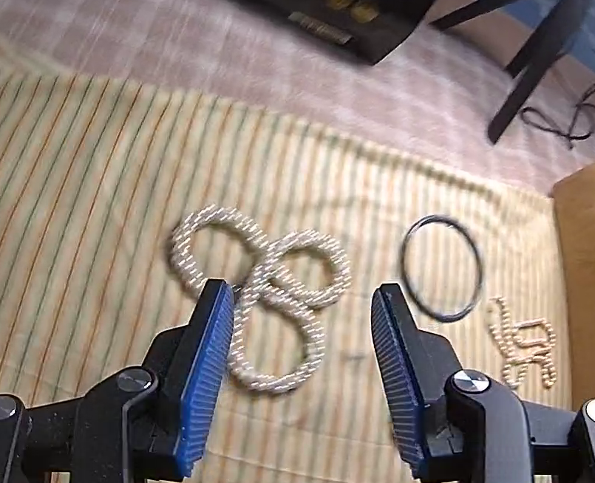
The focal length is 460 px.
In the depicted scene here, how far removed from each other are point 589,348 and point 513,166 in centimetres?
17.0

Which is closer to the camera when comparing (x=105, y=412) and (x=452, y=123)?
(x=105, y=412)

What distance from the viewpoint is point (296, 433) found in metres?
0.22

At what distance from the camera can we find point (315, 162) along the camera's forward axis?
0.897 ft

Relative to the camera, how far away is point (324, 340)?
0.24 meters

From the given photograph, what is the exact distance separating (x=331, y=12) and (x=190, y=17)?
0.10m

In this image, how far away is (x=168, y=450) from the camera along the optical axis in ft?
0.23

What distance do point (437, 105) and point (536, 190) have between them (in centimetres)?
12.3

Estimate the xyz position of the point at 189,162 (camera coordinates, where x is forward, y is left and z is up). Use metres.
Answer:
(0.239, 0.058, 0.042)

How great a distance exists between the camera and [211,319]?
0.11 meters

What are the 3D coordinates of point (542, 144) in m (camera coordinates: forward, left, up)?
(0.397, -0.242, 0.089)

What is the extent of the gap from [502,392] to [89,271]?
0.18 meters

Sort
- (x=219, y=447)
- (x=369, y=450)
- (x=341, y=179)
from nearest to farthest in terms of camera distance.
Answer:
(x=219, y=447)
(x=369, y=450)
(x=341, y=179)

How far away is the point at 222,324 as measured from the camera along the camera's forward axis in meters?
0.11

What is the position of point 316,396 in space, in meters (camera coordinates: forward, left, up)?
(0.229, -0.010, -0.082)

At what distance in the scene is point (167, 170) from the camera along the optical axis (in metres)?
0.23

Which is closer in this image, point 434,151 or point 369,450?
point 369,450

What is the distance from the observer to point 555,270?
33.8 centimetres

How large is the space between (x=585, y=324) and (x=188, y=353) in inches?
12.92

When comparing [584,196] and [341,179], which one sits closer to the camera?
[341,179]

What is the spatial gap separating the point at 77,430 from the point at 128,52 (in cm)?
23.8

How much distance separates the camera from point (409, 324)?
103 millimetres

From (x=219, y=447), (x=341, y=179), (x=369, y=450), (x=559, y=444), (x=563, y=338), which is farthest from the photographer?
(x=563, y=338)
